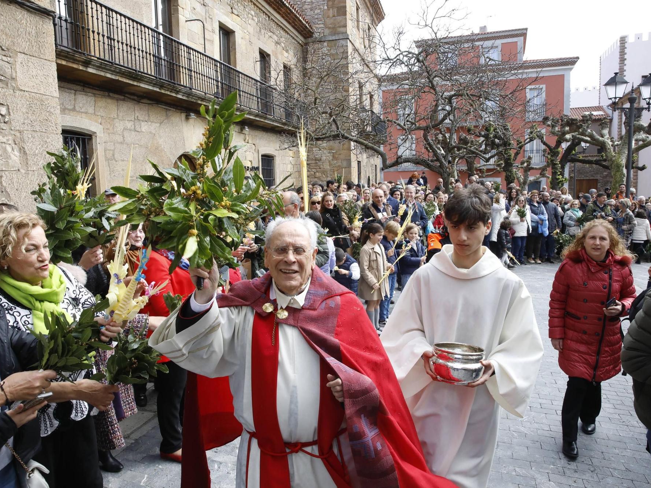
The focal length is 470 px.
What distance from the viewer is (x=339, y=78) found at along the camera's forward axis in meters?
14.4

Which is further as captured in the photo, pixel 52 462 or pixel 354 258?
pixel 354 258

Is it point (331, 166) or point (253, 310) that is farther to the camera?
point (331, 166)

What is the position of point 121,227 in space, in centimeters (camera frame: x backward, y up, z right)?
(-249, 9, -109)

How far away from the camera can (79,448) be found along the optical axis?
246 centimetres

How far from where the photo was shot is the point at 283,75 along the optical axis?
17473 millimetres

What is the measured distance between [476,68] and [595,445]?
10547 millimetres

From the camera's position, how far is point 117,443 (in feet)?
9.94

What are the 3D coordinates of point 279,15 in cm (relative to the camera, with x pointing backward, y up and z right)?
(-1714, 834, -168)

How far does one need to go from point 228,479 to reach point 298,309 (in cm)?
190

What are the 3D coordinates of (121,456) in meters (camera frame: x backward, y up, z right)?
(-3.60, -1.64, -1.57)

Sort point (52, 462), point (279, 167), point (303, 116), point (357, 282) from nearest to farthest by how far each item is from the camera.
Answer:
1. point (52, 462)
2. point (357, 282)
3. point (303, 116)
4. point (279, 167)

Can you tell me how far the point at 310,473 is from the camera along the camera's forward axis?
2034mm

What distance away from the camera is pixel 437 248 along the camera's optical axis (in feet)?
26.6

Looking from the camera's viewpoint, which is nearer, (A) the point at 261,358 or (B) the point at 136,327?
(A) the point at 261,358

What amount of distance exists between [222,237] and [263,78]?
1602 centimetres

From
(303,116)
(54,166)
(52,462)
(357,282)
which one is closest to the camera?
(52,462)

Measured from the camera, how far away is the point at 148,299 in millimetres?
3394

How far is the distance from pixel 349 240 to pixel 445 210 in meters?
4.86

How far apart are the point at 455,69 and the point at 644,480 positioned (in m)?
10.7

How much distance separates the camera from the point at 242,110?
14.0 metres

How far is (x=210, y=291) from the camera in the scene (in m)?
1.90

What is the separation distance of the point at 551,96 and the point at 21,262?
34360 mm
